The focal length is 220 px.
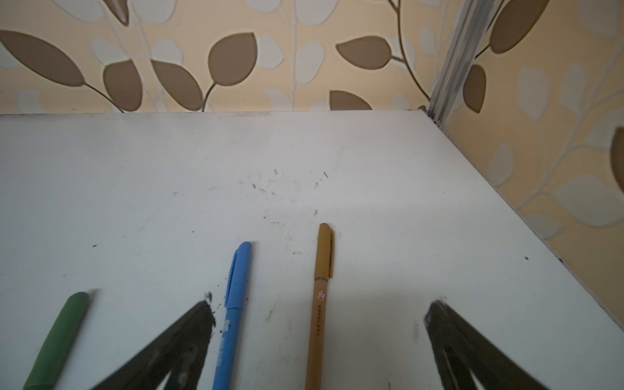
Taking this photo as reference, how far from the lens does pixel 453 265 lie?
214 mm

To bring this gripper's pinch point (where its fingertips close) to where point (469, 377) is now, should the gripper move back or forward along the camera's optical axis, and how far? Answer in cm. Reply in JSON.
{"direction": "back", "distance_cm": 3.0}

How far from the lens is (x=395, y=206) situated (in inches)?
10.55

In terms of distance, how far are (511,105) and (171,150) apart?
53.8 cm

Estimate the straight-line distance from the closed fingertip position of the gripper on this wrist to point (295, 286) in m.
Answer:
0.107

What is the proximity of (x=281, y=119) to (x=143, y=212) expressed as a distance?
0.264 meters

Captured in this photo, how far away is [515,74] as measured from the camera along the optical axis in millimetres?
335

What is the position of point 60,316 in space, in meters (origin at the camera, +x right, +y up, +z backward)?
(-0.196, -0.090, -0.165)

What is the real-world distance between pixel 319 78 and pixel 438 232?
354 millimetres

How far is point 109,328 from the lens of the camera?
0.558 feet

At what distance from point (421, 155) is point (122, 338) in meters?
0.393

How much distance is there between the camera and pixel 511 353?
164 millimetres

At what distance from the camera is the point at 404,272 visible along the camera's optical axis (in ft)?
0.680

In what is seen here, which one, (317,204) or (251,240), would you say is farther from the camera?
(317,204)

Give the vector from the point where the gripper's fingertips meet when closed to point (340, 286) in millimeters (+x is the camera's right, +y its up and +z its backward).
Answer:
(20, -31, -102)

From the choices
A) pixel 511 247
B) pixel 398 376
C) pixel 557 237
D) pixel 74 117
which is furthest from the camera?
pixel 74 117

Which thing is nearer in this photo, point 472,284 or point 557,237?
point 472,284

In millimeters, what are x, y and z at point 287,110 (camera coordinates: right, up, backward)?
(-72, 163, -482)

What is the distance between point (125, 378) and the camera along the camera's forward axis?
2.34 inches

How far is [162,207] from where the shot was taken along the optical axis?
25.8 cm

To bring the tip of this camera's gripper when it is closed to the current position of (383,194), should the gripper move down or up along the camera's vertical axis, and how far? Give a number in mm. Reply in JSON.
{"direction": "up", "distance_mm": 44}

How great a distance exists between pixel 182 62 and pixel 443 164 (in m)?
0.493

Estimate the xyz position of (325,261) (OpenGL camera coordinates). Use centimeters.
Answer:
(0.6, -6.3, -20.3)

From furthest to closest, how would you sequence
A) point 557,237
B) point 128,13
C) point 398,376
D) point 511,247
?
point 128,13 > point 557,237 > point 511,247 > point 398,376

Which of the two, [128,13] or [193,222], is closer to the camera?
[193,222]

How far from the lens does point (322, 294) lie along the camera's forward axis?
7.10 inches

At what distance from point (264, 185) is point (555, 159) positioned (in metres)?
0.381
